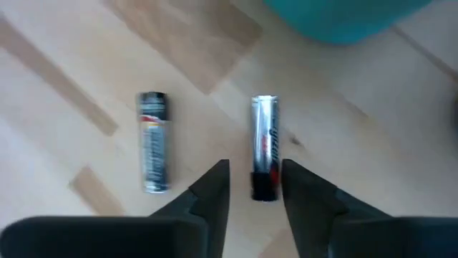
* **range to the battery located at 265,103 from gripper tips (cm):** 3.2
